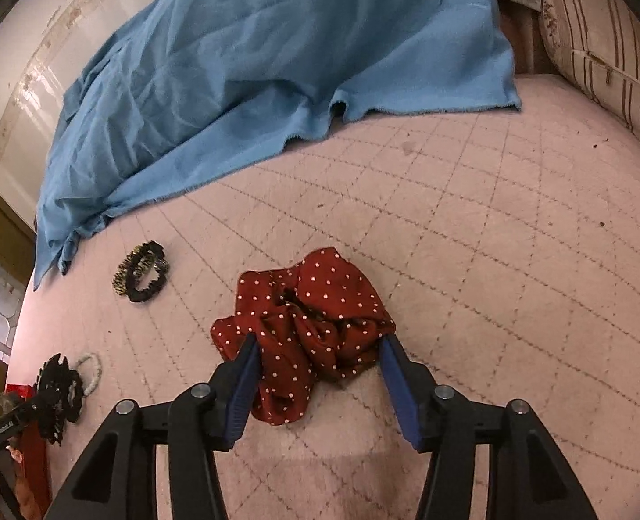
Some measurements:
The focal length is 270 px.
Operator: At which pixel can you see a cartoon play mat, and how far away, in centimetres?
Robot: No cartoon play mat visible
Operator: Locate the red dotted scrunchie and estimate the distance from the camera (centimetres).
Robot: (308, 330), 10.8 centimetres
